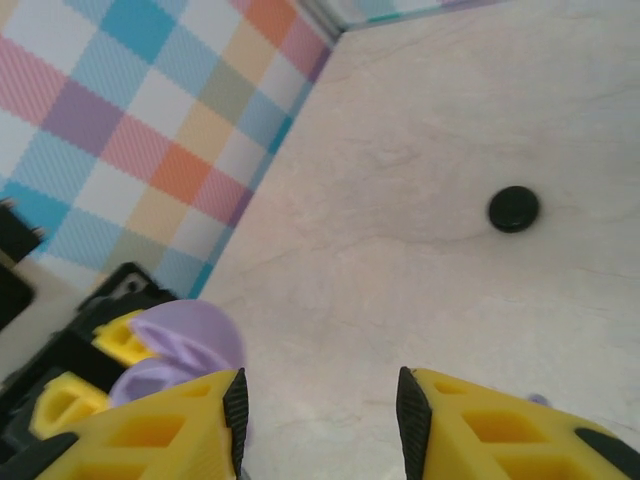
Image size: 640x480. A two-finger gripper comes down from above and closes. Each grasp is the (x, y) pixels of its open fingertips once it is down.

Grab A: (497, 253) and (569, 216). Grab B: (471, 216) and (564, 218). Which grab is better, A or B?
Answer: B

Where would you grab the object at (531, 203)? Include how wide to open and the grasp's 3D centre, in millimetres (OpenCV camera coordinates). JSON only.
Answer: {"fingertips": [[484, 231], [549, 192]], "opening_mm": 70, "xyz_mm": [201, -28, 392]}

